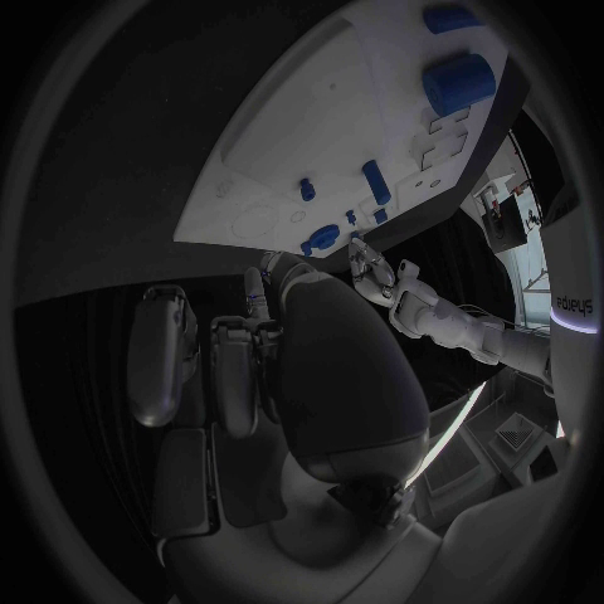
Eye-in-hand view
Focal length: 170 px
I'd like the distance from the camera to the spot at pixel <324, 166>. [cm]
13.6 cm, roughly.
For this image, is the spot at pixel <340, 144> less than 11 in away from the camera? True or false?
true
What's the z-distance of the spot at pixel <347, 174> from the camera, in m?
About 0.154 m from the camera.
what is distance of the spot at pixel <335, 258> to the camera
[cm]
Estimated at 55.3 cm.
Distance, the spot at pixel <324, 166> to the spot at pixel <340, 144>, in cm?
Around 2.4 cm.
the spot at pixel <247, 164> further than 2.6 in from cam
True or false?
true
